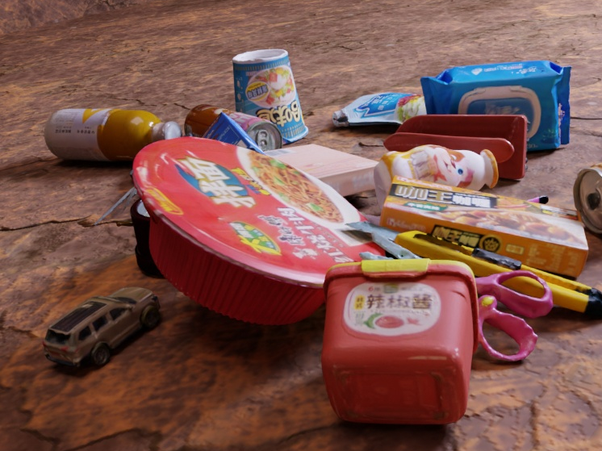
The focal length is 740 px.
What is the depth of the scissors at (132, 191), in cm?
82.7
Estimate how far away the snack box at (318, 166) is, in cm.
76.5
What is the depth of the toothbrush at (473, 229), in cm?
63.2
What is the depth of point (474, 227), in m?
0.567
